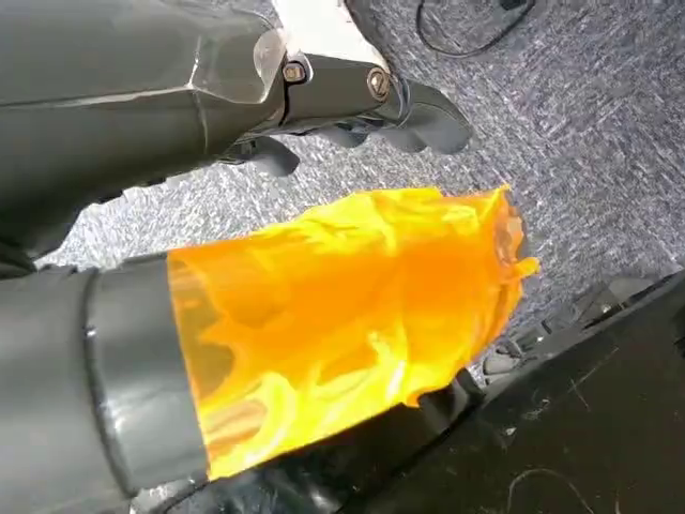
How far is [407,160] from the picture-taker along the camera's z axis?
641 millimetres

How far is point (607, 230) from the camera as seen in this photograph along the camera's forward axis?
505 mm

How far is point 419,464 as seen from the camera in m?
0.090

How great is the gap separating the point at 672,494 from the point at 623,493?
16 mm

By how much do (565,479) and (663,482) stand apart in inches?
1.17

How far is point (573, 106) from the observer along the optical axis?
0.527 meters

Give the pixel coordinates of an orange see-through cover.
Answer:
[341, 312]

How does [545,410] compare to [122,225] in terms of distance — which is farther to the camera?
[122,225]

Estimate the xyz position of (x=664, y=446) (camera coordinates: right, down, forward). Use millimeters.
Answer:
(81, 47, 111)

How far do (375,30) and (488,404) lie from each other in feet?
2.210

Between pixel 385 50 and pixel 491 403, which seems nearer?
pixel 491 403

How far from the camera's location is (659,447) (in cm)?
11.0

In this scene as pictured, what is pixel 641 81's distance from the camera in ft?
1.605

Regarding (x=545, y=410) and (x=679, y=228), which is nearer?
(x=545, y=410)

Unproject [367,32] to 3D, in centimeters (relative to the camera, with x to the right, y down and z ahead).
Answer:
(3.7, -33.2, 67.7)

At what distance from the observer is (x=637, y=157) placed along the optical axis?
0.490 meters

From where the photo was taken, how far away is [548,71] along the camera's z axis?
0.543 metres

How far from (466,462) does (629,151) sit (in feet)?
1.711
